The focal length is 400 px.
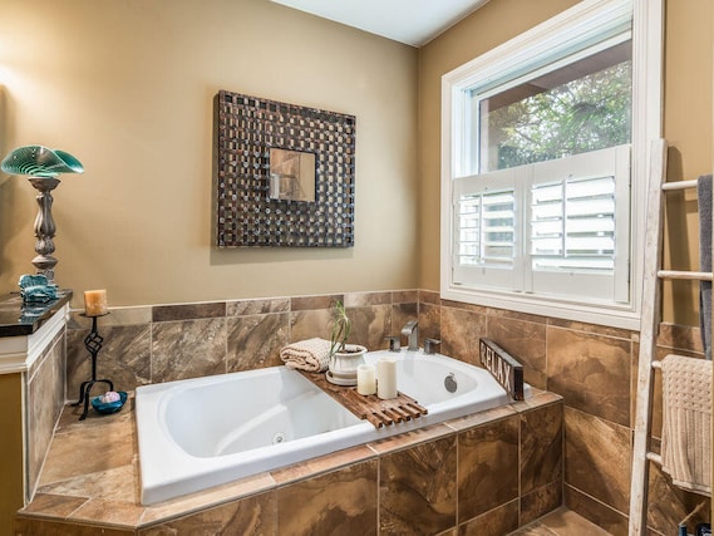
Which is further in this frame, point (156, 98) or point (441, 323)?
point (441, 323)

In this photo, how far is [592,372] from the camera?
5.78 ft

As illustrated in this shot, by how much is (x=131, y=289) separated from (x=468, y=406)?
5.32 feet

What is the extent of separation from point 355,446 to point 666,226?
56.0 inches

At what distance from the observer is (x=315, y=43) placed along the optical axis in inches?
91.4

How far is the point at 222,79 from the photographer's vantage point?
205 centimetres

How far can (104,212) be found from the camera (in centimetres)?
180

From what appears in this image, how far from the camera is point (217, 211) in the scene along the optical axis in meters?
2.03

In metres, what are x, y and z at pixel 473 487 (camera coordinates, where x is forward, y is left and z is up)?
(1.52, -0.44, -0.83)

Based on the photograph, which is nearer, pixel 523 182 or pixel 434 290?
pixel 523 182

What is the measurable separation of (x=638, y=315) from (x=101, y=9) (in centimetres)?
267

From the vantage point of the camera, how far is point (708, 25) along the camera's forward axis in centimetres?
140

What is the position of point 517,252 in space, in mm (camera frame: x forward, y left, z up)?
(2111, -842, 79)

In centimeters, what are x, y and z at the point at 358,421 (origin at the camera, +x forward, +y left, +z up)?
(166, 0, -64)

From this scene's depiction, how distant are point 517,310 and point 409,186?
111cm

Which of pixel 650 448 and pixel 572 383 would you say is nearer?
pixel 650 448

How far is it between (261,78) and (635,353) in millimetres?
2206

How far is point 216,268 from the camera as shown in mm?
2064

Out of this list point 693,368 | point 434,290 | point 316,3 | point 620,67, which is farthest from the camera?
point 434,290

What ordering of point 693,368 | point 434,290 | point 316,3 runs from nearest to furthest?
1. point 693,368
2. point 316,3
3. point 434,290

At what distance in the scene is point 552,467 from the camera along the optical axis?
1.82 meters

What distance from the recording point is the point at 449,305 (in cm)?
252

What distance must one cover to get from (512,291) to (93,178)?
213 centimetres
